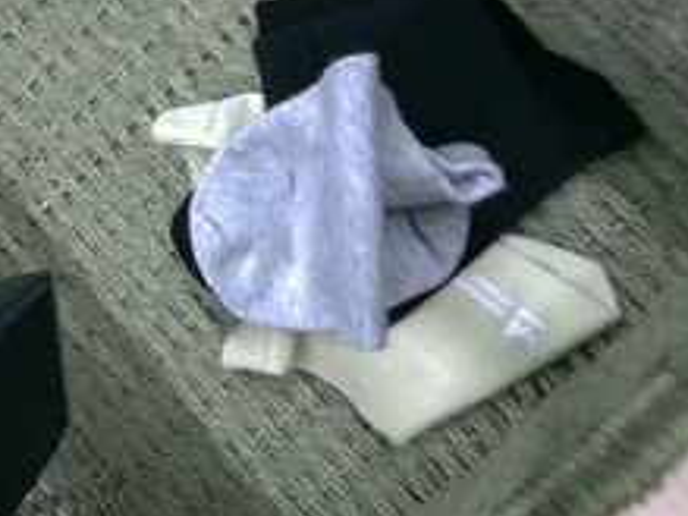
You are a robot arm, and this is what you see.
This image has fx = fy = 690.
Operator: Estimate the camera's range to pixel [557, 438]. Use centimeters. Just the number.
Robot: 18.4
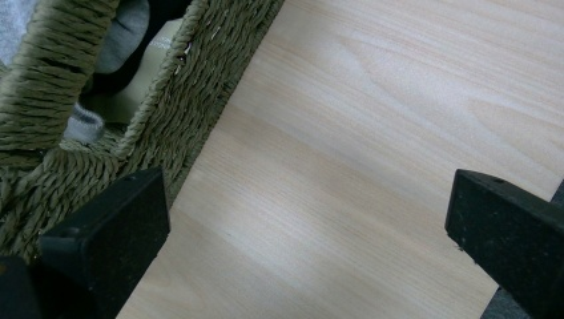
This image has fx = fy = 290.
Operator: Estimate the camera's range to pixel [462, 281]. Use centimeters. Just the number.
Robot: 15.7
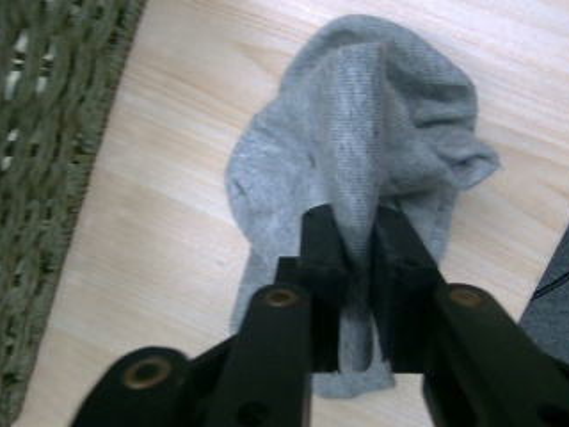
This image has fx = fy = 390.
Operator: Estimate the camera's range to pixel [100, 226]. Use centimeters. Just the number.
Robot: 18.0
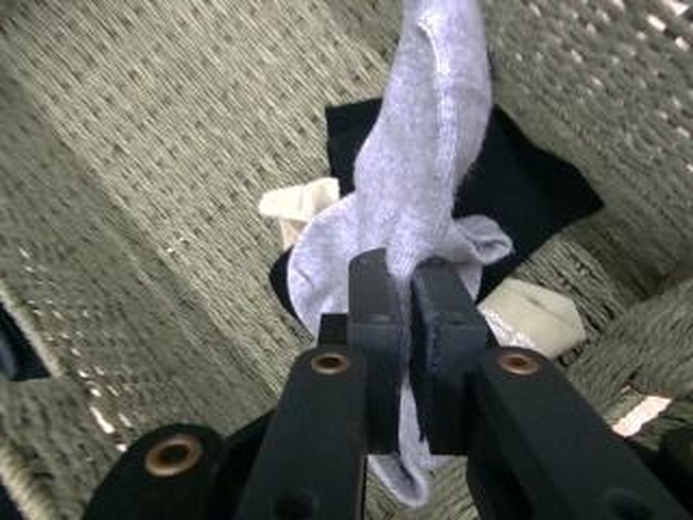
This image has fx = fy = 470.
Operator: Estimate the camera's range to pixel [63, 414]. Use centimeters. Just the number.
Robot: 17.6
